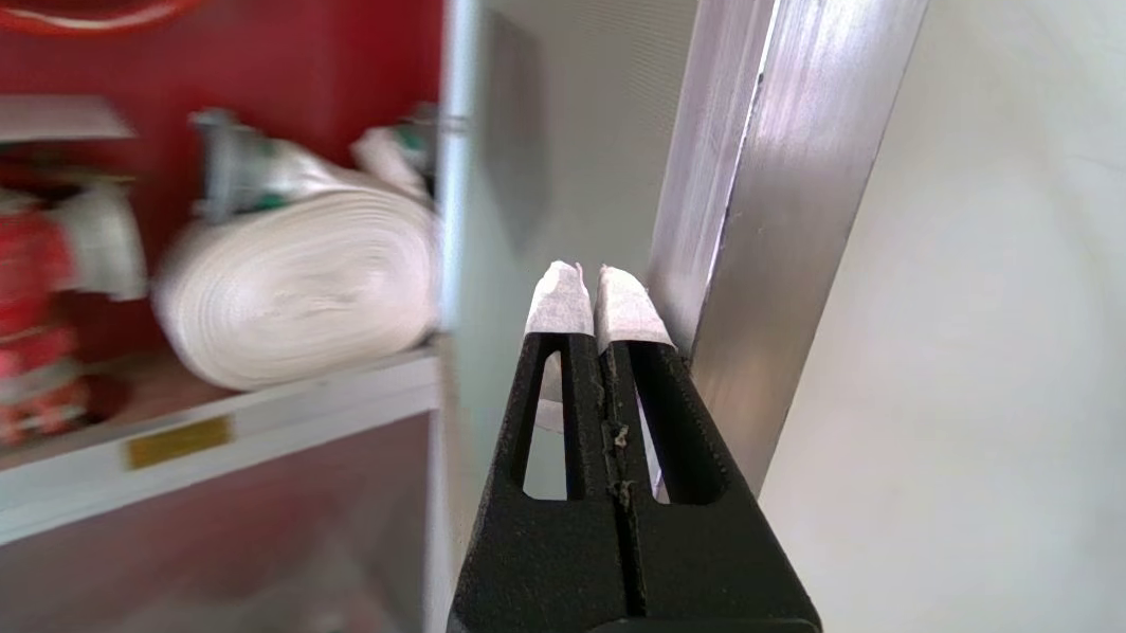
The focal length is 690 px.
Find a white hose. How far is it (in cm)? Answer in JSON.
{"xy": [296, 286], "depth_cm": 68.6}
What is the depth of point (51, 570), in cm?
62.7
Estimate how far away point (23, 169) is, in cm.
57.9
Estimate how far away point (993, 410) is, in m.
0.436
